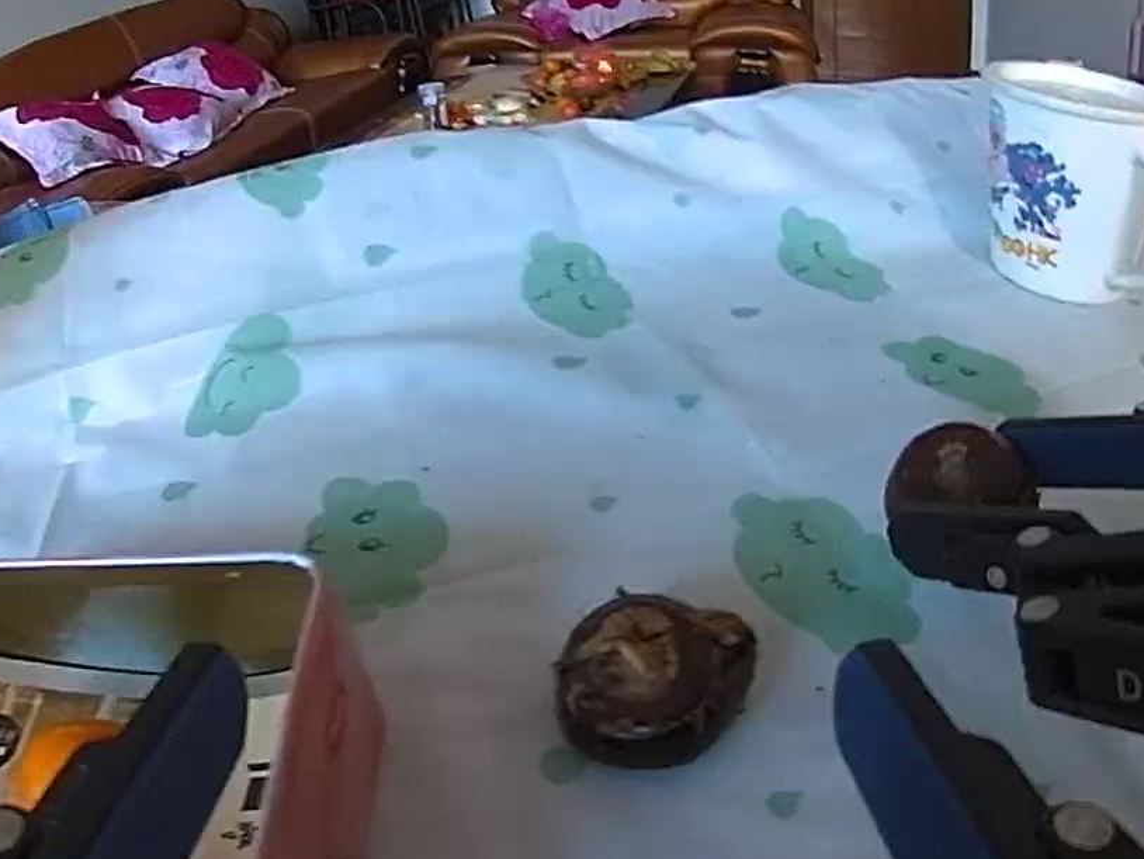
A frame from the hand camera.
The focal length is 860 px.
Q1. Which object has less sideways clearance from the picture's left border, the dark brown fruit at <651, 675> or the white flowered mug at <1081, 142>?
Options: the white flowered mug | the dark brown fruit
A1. the dark brown fruit

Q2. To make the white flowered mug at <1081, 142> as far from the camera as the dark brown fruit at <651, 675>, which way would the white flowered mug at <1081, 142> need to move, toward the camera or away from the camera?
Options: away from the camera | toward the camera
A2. toward the camera

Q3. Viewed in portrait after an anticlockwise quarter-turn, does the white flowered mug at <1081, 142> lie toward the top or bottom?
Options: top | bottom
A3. top

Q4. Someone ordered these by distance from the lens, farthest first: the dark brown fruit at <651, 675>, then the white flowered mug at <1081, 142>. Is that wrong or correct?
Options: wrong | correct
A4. wrong

